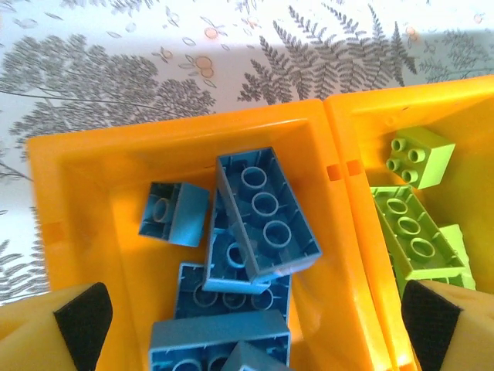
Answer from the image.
Query: From the wrist camera view, is the lime green brick at (421,154) on the gripper's left side? True or false?
Result: False.
Query: The orange-yellow bin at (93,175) left of the gripper? True or false?
Result: True.
Query: Operator here: in the gripper camera, should I jog up or down to aim at the orange-yellow bin?
Result: Up.
Query: How far does the hand need to go straight ahead to be even with the orange-yellow bin?
Result: 6.3 cm.
